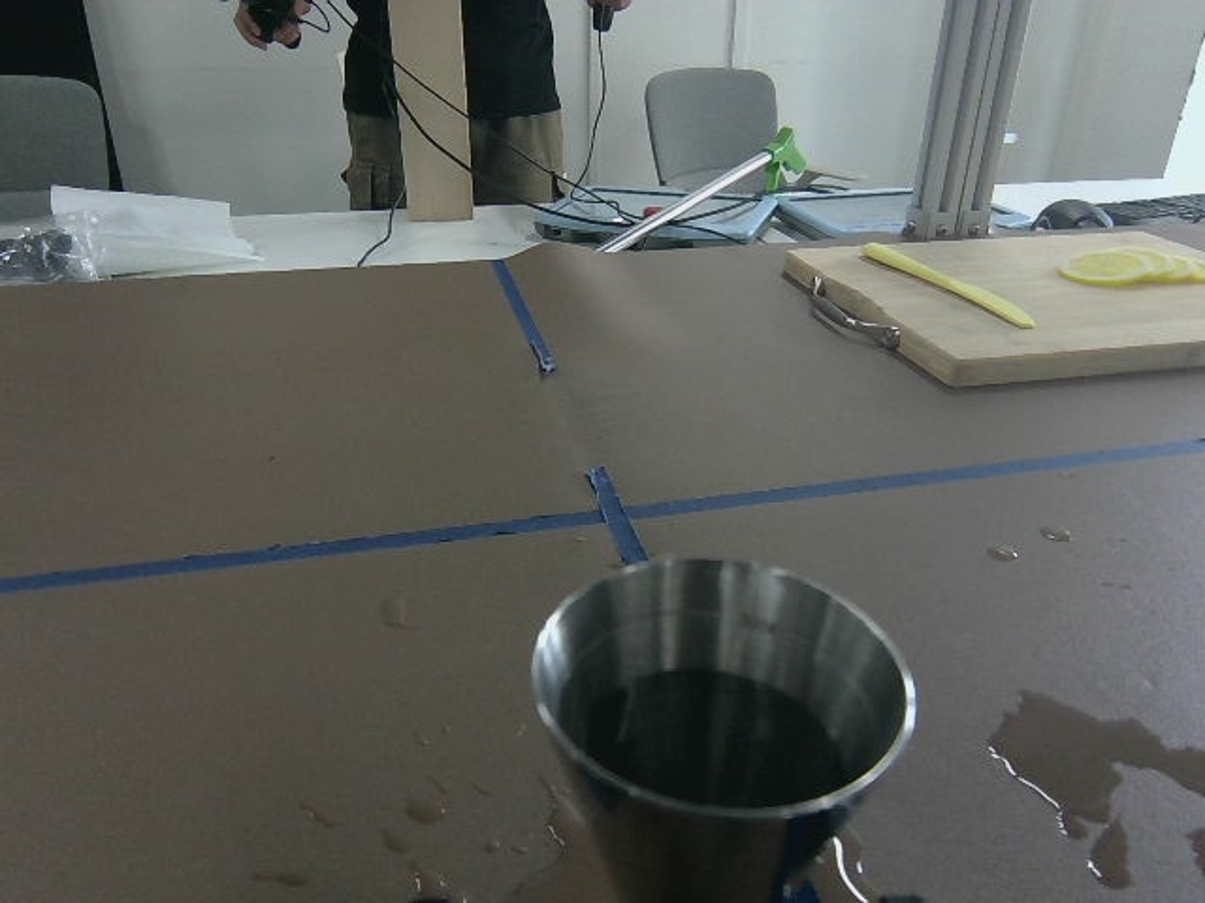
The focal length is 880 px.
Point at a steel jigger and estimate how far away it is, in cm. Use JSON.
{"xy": [722, 706], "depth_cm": 18.3}
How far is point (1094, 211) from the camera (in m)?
1.229
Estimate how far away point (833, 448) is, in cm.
41.8
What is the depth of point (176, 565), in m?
0.332
